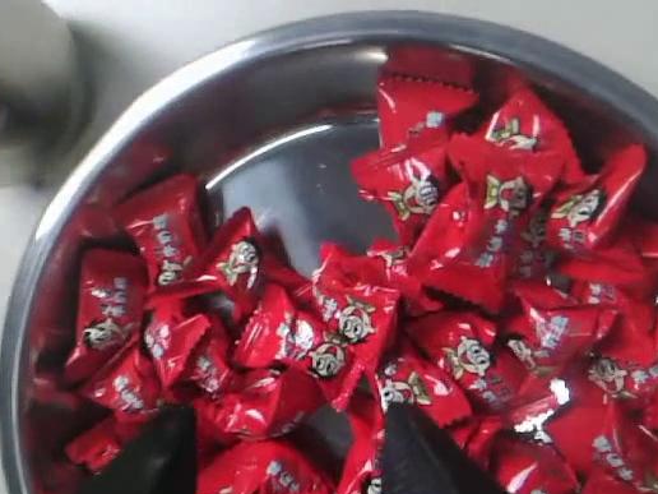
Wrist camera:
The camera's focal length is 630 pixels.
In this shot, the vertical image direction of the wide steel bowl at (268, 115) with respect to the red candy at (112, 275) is up.
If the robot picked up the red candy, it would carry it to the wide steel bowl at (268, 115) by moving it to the right in the frame.
